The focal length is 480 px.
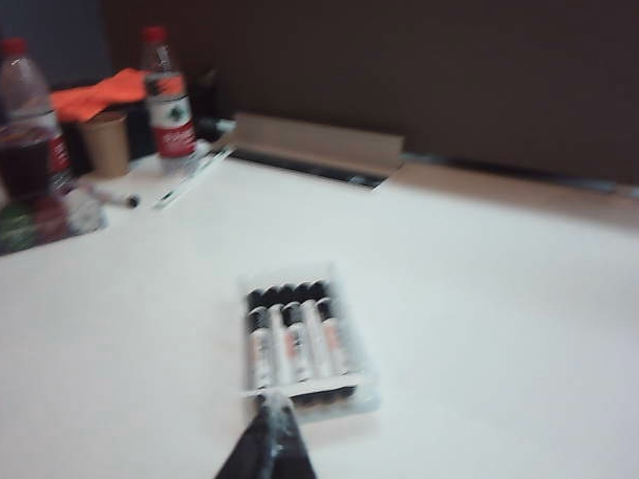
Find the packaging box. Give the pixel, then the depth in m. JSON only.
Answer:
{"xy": [361, 372], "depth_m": 0.390}

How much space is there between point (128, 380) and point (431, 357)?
25.5cm

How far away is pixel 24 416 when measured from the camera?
0.368 meters

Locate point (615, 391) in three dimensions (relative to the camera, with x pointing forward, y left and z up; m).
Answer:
(0.375, -0.231, -0.119)

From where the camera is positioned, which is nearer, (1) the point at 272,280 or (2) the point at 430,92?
(1) the point at 272,280

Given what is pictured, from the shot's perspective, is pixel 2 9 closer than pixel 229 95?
No

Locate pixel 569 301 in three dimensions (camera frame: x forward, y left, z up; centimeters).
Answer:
(47.7, -24.8, -6.1)

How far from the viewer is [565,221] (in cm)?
62.3

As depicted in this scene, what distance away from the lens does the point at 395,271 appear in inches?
20.95

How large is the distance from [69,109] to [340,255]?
0.548 metres

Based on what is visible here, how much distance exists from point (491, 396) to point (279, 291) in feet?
0.696

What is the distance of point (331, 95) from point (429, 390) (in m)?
0.594

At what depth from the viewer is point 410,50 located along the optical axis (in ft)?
2.378

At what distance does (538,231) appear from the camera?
603 mm

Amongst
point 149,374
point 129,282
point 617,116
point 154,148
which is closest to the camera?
point 149,374

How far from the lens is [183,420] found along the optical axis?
36.0cm

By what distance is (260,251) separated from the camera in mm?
581

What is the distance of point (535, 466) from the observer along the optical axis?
32.0cm
